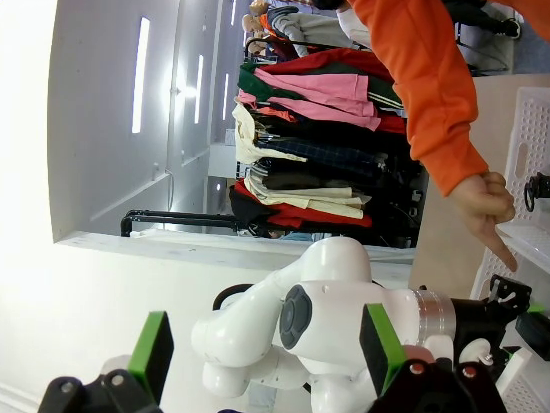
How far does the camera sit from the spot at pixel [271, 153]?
~1.82 m
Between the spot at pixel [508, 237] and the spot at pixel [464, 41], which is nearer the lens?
the spot at pixel [508, 237]
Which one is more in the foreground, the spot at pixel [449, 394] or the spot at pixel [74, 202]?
the spot at pixel [449, 394]
